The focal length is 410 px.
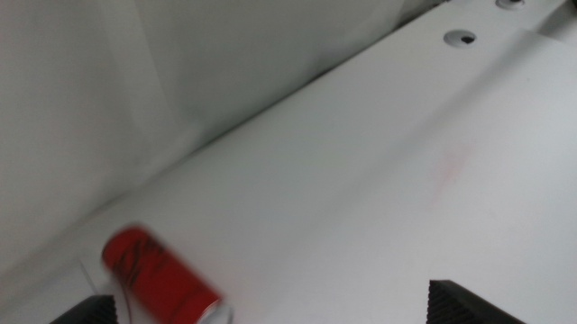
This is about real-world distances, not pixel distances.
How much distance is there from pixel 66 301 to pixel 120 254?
0.121m

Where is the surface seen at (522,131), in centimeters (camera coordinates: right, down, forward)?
(27.3, -4.0, 48.8)

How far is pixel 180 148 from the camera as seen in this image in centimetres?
53.2

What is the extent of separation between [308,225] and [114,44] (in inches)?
10.55

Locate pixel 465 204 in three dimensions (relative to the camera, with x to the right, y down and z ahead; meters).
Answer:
(0.185, 0.042, 0.439)

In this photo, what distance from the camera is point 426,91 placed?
554mm

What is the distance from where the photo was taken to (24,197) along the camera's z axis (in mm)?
416

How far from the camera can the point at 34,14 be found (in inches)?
12.92

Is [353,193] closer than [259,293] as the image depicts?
No

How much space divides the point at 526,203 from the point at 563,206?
0.114ft

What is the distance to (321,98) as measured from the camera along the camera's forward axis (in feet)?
1.869

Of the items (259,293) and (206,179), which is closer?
(259,293)

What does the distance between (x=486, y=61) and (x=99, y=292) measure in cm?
57.3

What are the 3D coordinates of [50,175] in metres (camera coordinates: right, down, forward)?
(-0.249, 0.010, 0.422)

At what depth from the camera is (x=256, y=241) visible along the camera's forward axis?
17.60 inches

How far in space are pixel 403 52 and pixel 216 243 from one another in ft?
1.289

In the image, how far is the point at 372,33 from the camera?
69.8 cm

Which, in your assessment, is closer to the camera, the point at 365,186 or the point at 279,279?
the point at 279,279

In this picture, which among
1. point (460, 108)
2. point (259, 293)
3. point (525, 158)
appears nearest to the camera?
point (259, 293)

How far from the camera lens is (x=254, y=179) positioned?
0.499 meters

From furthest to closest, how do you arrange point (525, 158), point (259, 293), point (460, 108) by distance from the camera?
point (460, 108) > point (525, 158) > point (259, 293)

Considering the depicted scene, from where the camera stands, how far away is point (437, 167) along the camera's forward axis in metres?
0.472

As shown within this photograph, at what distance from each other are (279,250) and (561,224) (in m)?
0.286
